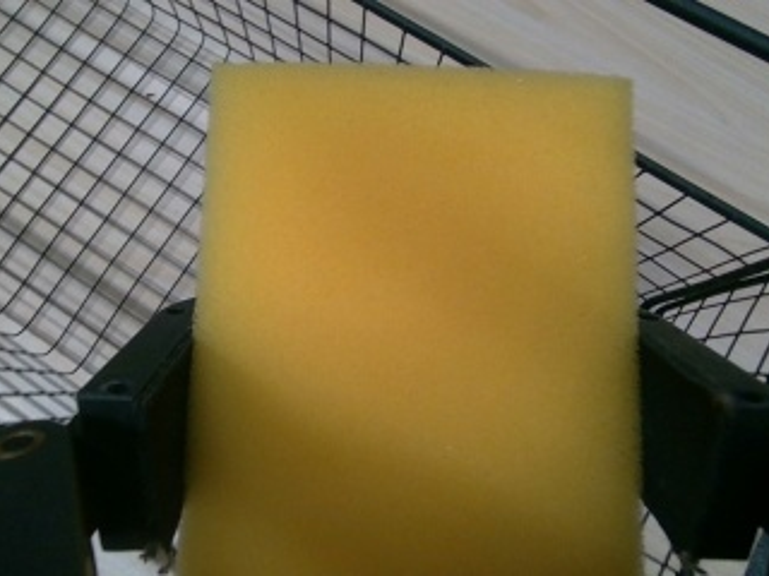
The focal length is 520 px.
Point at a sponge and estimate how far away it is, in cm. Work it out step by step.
Location: (419, 325)
Endpoints: (195, 320), (635, 320)
Size in the image = 635 - 195 = 440 px
Physical size: about 6.4 cm
Distance = focal length * physical size / size in the image = 520 * 6.4 / 440 = 7.6 cm
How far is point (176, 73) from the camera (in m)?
0.226
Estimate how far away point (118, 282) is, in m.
0.209
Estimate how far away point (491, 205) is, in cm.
7.5
